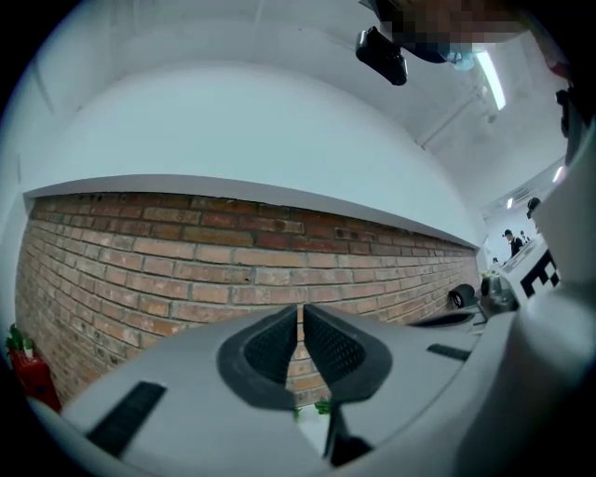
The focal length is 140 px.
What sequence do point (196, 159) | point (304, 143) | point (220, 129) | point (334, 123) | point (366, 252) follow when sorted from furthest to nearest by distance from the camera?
point (334, 123), point (366, 252), point (304, 143), point (220, 129), point (196, 159)

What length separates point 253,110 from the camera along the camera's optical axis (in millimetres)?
463

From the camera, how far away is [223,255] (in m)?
0.390

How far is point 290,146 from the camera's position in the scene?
43.5 centimetres

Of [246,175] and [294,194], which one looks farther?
[294,194]

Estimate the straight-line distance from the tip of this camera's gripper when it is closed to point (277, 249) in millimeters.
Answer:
349

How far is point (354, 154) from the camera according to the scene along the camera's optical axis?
1.815 feet

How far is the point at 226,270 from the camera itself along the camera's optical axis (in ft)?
1.248

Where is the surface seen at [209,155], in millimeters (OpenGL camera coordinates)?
(-253, 236, -330)

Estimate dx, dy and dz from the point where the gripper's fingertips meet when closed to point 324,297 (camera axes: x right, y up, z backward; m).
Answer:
(0.079, -0.148, -0.333)

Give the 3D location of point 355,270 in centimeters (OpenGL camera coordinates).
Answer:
(22.0, -12.9, -51.6)

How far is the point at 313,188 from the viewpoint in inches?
15.65

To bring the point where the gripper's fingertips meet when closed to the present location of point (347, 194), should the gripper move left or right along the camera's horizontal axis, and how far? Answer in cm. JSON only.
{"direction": "right", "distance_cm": 15.5}

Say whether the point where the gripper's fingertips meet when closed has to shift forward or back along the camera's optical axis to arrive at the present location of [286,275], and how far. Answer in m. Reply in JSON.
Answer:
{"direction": "forward", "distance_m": 0.320}

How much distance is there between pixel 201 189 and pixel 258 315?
41.9 cm

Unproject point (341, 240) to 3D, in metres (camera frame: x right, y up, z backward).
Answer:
(0.169, -0.014, -0.540)

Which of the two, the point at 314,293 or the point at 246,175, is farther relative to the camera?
the point at 314,293

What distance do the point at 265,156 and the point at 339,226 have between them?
0.376m

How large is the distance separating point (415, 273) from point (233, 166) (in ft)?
3.173

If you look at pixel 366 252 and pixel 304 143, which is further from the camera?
pixel 366 252

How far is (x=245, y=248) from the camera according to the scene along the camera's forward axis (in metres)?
0.419

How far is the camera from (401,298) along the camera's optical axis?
547 mm

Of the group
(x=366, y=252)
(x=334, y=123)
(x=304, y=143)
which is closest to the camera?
(x=304, y=143)

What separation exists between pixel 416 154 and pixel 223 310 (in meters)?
1.936

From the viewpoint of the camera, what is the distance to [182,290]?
31.9 centimetres

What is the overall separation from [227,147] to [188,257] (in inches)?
13.83

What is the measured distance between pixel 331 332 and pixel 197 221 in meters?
0.485
